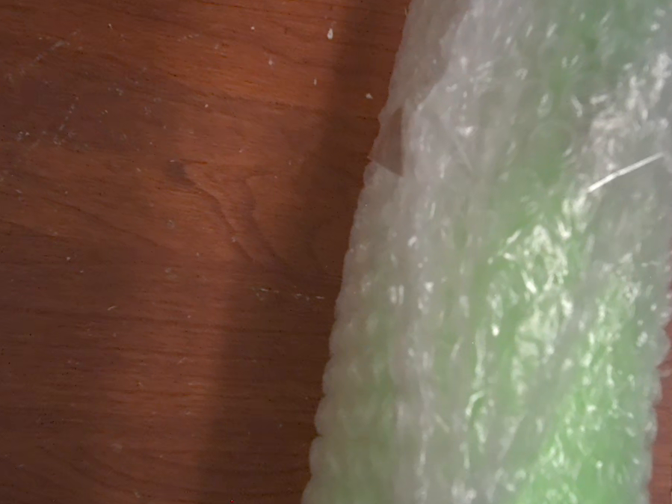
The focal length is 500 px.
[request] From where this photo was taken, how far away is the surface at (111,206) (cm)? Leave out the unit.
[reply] 20.2
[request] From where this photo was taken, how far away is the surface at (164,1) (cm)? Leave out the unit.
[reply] 21.1
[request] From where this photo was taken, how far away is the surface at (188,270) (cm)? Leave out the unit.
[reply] 19.6
